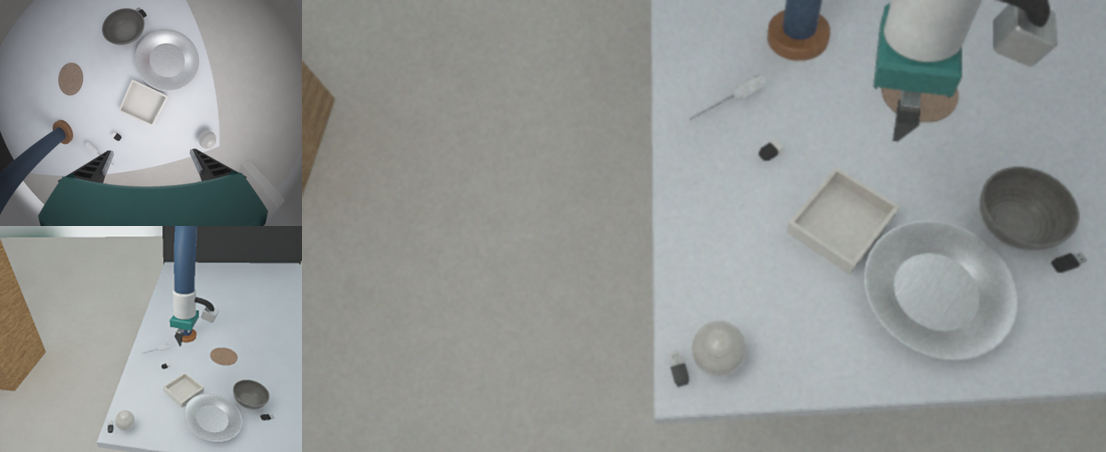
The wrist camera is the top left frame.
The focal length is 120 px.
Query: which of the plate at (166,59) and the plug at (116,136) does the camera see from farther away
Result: the plug
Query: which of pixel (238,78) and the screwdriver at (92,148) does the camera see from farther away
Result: pixel (238,78)
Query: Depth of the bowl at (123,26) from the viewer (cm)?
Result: about 25.3 centimeters
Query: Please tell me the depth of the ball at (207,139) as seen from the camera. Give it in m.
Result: about 0.298 meters
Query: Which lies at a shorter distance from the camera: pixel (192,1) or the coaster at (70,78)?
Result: the coaster at (70,78)
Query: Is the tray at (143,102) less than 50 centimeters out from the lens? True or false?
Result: true
